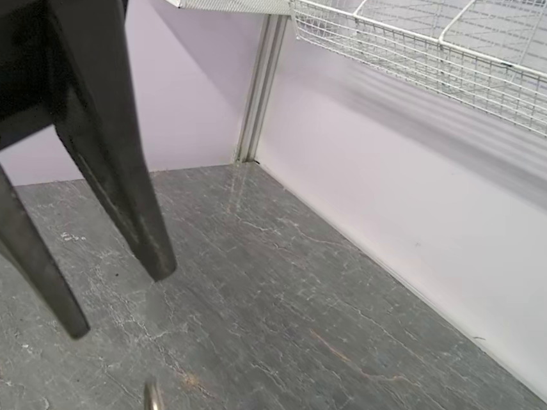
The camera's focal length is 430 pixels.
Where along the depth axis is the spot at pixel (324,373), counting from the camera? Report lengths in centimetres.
48.8cm

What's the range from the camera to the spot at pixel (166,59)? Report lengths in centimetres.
76.1cm

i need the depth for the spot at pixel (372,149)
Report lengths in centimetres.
74.1cm

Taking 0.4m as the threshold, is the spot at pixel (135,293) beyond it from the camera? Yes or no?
Yes

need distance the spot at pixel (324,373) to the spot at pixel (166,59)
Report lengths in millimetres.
555mm

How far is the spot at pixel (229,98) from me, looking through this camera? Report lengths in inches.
34.6in

